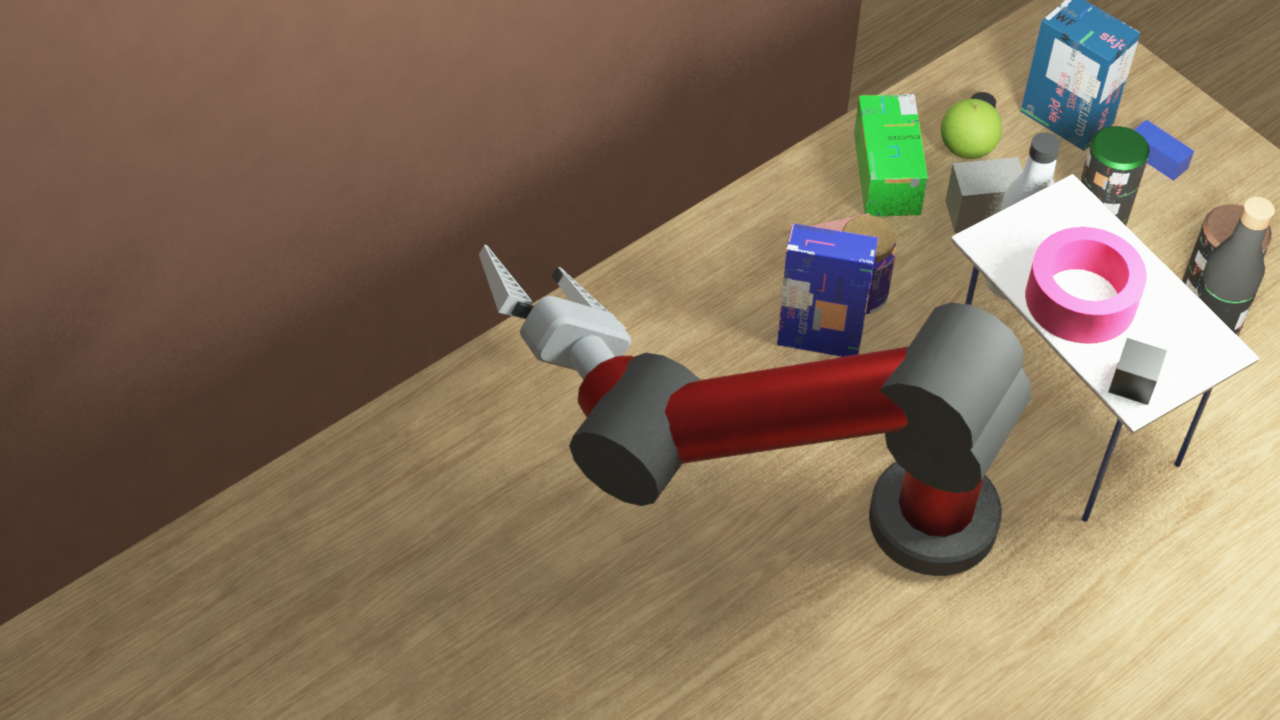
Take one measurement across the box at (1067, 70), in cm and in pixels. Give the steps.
Physical size ≈ 11.2 cm
Edges: (1032, 60), (1124, 87)
Size in pixels = √((1124 - 1032)² + (87 - 60)²) = 96 px
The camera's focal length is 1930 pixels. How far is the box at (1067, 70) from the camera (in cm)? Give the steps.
Distance from the camera = focal length × physical size / size in pixels = 1930 × 11.2 / 96 = 225.2 cm
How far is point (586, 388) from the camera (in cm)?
190.5
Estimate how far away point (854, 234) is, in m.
2.025
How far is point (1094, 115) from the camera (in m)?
2.272
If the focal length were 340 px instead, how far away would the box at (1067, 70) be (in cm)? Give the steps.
Distance from the camera = focal length × physical size / size in pixels = 340 × 11.2 / 96 = 39.7 cm
